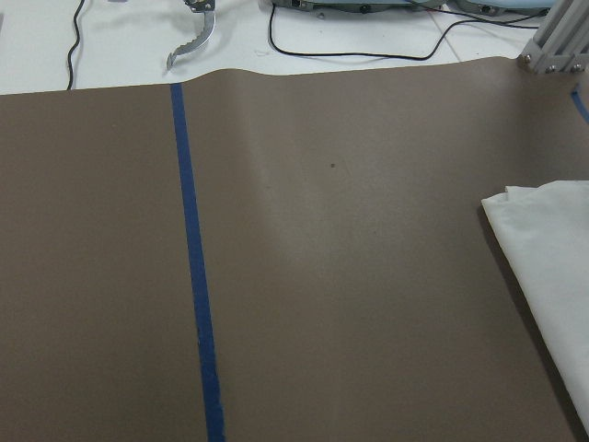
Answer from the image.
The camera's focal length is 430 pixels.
distance camera to the point at (96,337) (inches) = 10.6
distance camera to the point at (71,257) (inches) = 11.6
distance camera to the point at (305,289) (inches) = 11.8
